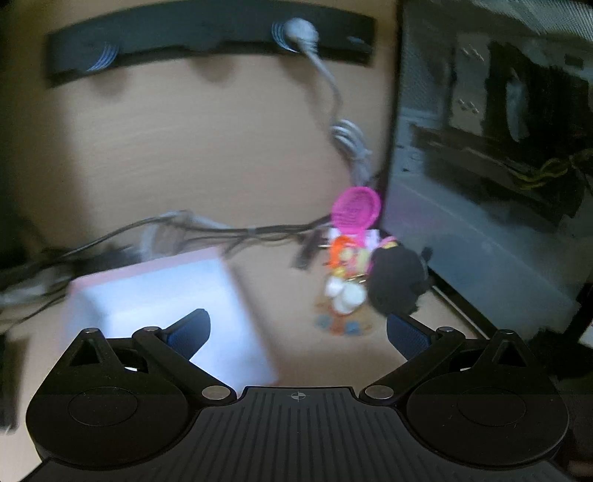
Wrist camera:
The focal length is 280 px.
Operator: So how far away from us is the surface at 124,137 in this picture? (in centimeters) Roughly is fine.
Robot: 32 cm
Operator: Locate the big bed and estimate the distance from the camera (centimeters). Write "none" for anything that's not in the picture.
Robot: none
Operator: Can you see the black power strip? Yes or no?
Robot: yes
Operator: How do the pink strainer and the surface at 334,318 compare, which is closer to the camera? Write "none" for anything that's not in the picture.
Robot: the surface at 334,318
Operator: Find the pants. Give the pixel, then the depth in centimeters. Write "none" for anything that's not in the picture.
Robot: none
Operator: At what distance from the camera does the black plush appear? (in centimeters) Roughly is fine. Write "none" for anything that's not in the picture.
Robot: 30 cm
Operator: I want to know how far the surface at 144,137 is from the camera. (in centimeters) Roughly is fine.
Robot: 33 cm
